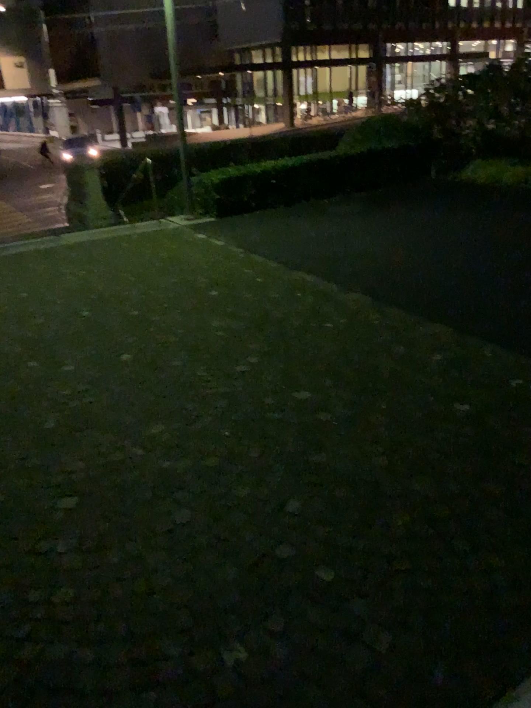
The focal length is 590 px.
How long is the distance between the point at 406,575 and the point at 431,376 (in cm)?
175

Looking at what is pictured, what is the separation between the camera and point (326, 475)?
9.58ft

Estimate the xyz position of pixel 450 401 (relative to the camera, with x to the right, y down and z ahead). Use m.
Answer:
(1.11, 0.32, 3.50)

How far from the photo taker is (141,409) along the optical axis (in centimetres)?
370

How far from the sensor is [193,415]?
360 centimetres

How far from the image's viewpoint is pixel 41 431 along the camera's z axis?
138 inches

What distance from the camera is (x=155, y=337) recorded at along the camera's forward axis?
4770mm

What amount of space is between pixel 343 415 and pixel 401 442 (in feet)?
1.42

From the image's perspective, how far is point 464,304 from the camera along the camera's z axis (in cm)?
491

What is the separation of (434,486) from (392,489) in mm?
194

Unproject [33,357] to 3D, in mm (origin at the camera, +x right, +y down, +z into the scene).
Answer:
(-1791, 81, 4570)

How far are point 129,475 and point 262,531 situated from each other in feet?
2.74

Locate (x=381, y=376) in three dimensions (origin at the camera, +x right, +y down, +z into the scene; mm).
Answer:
(768, 196, 3861)

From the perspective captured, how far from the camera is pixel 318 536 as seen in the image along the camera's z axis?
99.3 inches

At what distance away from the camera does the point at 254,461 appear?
10.2 feet

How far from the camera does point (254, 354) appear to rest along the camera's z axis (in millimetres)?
4328

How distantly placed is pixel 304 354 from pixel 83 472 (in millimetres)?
1820
